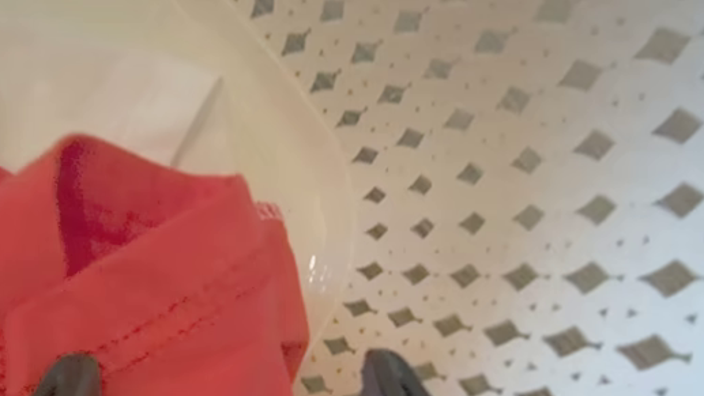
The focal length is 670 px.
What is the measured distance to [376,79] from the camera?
0.512 feet

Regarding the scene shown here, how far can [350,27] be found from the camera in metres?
0.153

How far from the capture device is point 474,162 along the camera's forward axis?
0.147 meters

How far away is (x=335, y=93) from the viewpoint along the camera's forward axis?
0.541ft

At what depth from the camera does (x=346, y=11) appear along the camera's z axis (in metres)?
0.152
